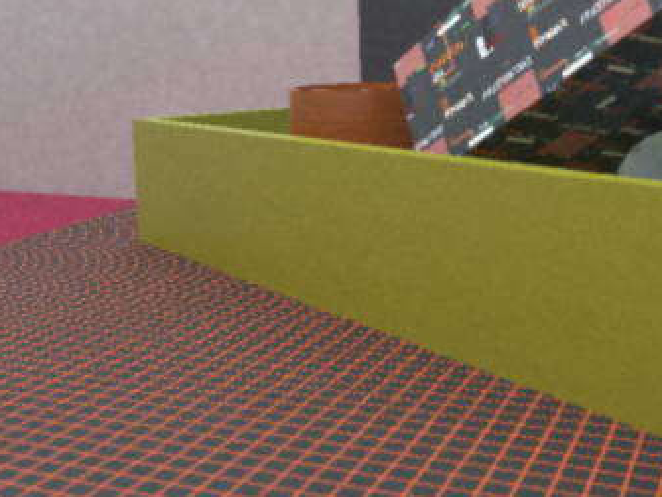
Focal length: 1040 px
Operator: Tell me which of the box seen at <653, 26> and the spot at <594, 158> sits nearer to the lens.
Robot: the box seen at <653, 26>
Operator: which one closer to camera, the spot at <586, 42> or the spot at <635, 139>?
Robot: the spot at <586, 42>
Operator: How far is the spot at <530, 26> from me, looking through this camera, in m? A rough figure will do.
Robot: approximately 0.42 m
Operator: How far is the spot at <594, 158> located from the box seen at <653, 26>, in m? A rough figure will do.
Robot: approximately 0.11 m
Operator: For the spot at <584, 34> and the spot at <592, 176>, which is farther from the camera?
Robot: the spot at <584, 34>
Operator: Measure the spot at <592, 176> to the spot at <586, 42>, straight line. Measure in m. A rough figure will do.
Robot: approximately 0.08 m
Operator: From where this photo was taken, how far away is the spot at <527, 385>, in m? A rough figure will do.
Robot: approximately 0.37 m
